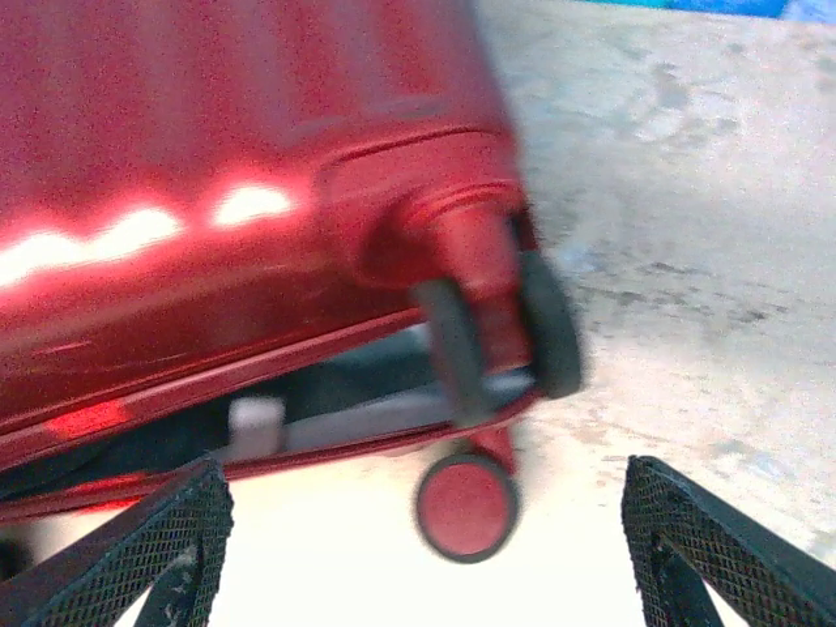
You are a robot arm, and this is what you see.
Which of the luggage or the red-hubbed wheel would come nearer the other if slid rightward in the camera's view?
the luggage
Would taping a card over the left half of the image leave the luggage mostly uncovered?
no
